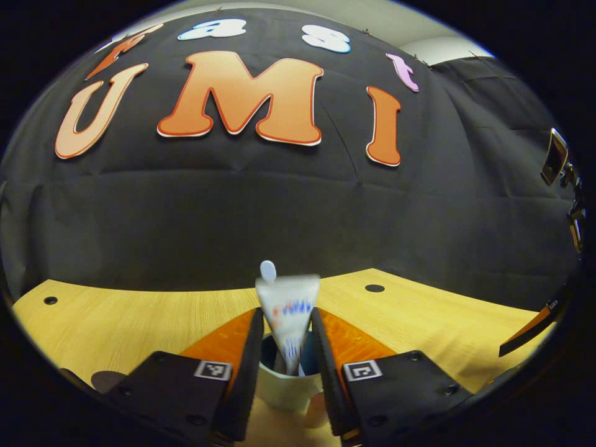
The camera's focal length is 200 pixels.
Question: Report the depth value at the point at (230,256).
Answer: approximately 43.8 centimeters

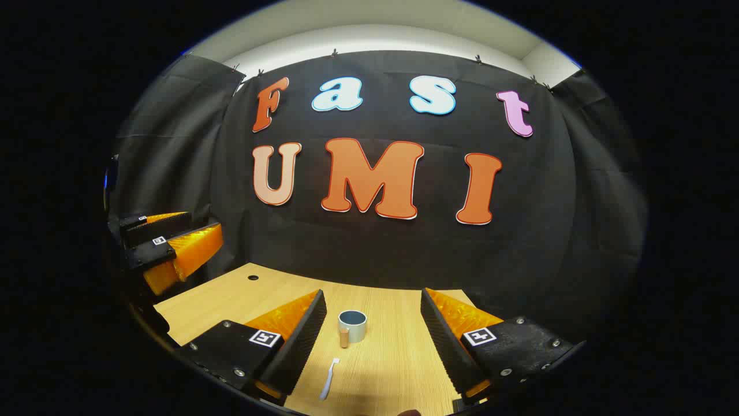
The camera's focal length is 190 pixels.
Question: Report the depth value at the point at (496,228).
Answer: approximately 69.9 centimeters

